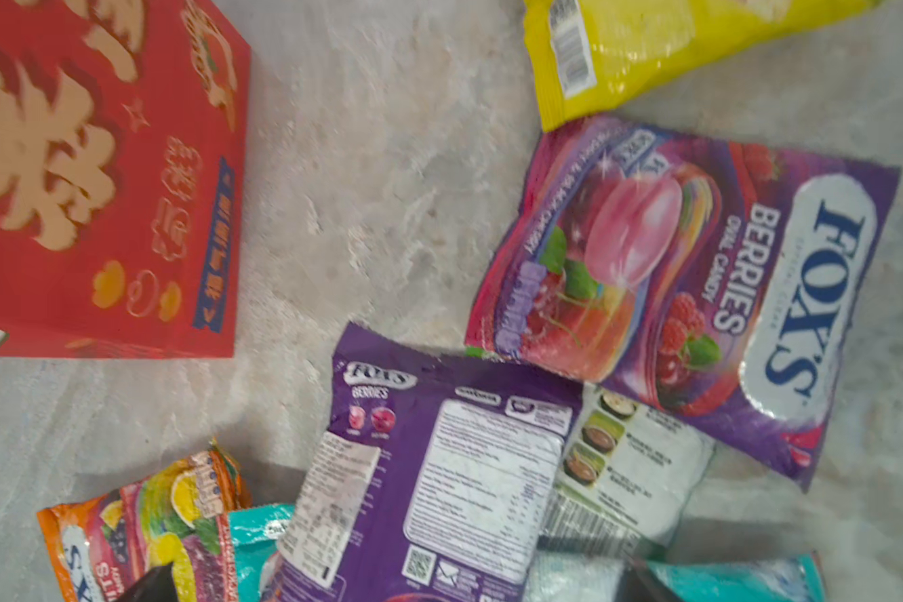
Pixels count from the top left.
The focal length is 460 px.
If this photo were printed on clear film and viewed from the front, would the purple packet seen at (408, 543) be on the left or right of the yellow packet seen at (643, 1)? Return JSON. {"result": "left"}
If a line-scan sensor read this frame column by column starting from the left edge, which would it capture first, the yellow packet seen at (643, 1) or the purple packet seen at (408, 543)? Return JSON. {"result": "the purple packet"}
